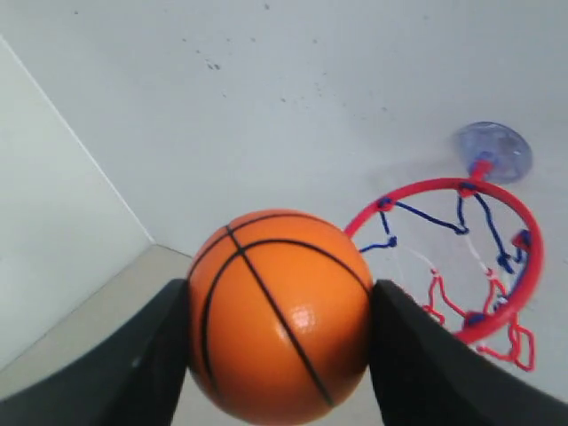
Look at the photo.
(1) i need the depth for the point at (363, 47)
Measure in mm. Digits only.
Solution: 261
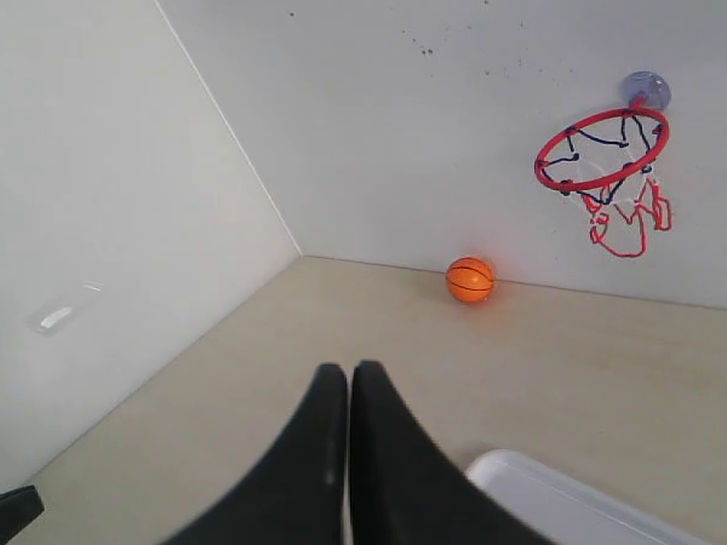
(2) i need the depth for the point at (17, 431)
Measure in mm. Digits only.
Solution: 905
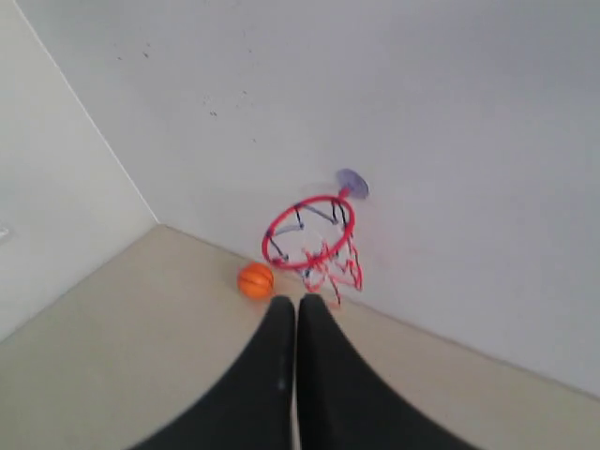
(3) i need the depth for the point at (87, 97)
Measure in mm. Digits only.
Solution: 931
